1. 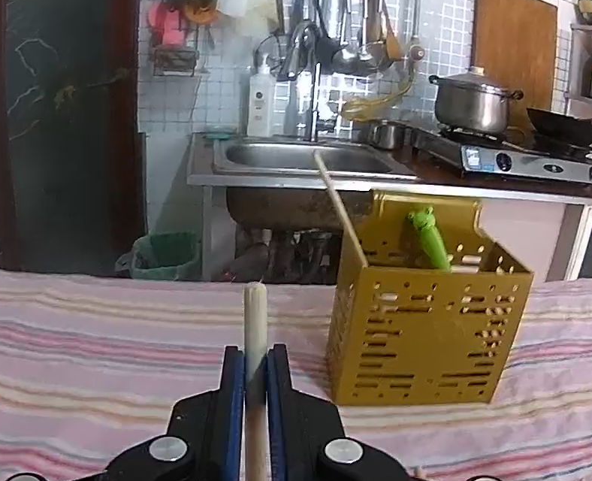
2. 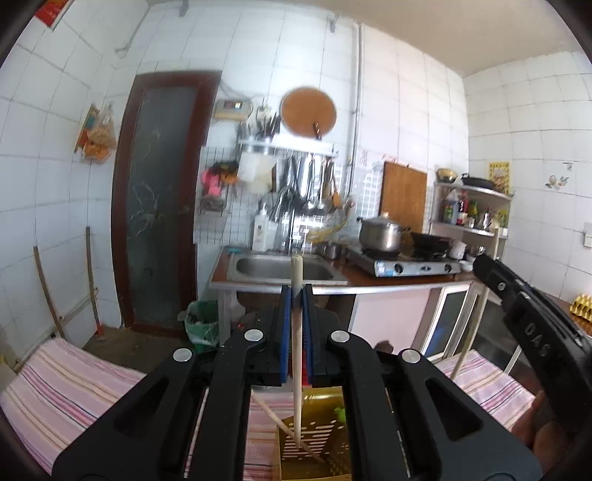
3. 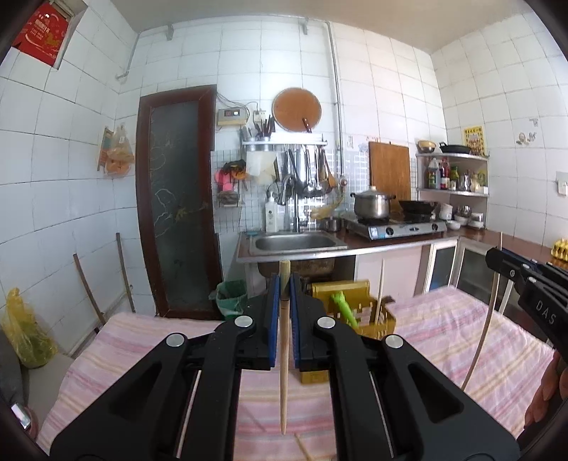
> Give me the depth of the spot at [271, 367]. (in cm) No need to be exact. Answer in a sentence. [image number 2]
The spot at [271, 367] is at a depth of 6 cm.
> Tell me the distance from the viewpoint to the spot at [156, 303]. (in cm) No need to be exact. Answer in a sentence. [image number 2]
The camera is separated from the spot at [156, 303] by 135 cm.
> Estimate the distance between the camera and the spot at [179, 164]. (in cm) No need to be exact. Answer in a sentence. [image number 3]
The camera is separated from the spot at [179, 164] by 144 cm.
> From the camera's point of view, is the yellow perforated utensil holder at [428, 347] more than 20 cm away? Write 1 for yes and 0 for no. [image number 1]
1
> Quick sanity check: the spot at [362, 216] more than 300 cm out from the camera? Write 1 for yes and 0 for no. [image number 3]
0
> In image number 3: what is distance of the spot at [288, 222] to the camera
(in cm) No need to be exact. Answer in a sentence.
The spot at [288, 222] lies at roughly 155 cm from the camera.
